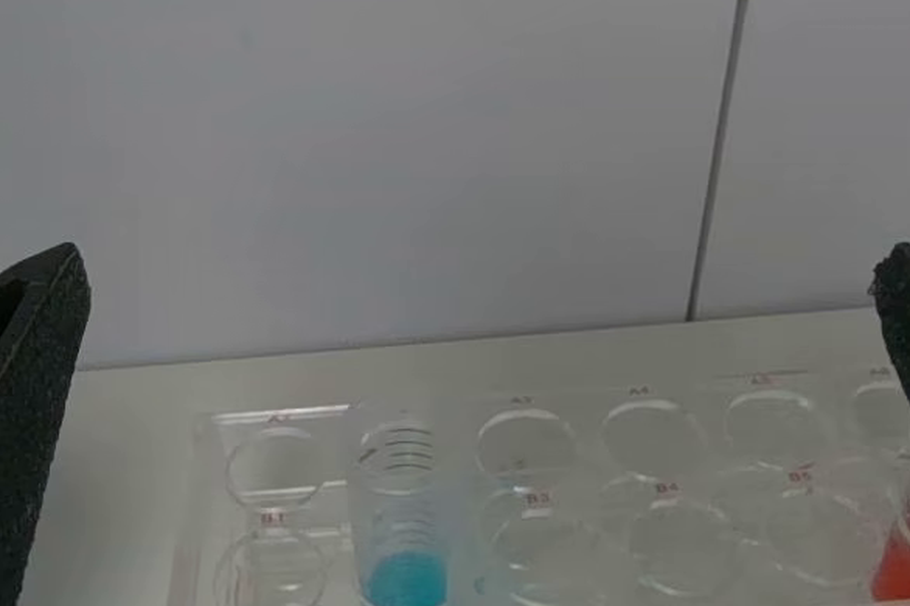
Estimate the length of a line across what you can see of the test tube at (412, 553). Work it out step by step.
Real size ≈ 2.8 cm
Edges: (357, 559), (448, 550)
Size in pixels = √((448 - 357)² + (559 - 550)²) = 91 px
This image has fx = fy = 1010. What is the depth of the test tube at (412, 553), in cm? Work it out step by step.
Depth = focal length × real size / size in pixels = 1010 × 2.8 / 91 = 31.1 cm
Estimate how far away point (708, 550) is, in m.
0.323
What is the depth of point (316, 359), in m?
0.442
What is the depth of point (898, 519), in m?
0.297
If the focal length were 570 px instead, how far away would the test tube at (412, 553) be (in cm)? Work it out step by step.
Depth = focal length × real size / size in pixels = 570 × 2.8 / 91 = 17.5 cm
